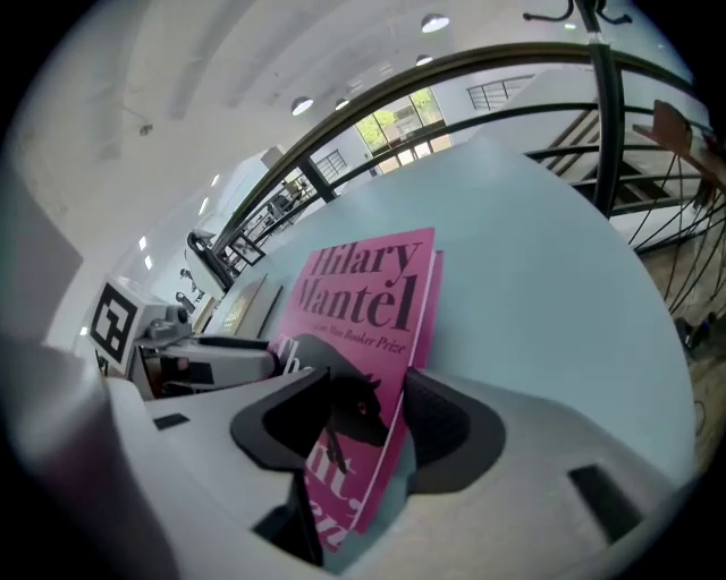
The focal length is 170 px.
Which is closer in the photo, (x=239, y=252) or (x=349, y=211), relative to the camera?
(x=349, y=211)

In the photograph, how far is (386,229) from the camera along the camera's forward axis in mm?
296

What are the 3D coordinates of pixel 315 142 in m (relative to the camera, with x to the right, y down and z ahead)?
(-0.194, -0.560, 0.545)

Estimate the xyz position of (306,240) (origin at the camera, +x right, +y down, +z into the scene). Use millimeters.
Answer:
(-175, -130, 490)

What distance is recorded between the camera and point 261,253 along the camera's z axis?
2.314ft

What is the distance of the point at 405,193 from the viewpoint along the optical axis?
0.35m

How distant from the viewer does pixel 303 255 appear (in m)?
0.43

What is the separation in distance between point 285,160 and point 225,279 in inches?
32.69

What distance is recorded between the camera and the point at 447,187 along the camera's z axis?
0.28 metres

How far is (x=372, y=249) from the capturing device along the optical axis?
14.6 cm

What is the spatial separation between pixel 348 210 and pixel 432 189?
0.25m

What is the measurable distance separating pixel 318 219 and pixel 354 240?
325mm

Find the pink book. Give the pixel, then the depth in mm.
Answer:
[369, 300], 128 mm

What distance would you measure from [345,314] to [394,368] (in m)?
0.06

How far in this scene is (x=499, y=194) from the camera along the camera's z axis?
0.646 ft

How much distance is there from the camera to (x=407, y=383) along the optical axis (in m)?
0.10

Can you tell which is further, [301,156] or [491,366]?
[301,156]

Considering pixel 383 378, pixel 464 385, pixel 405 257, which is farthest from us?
pixel 405 257
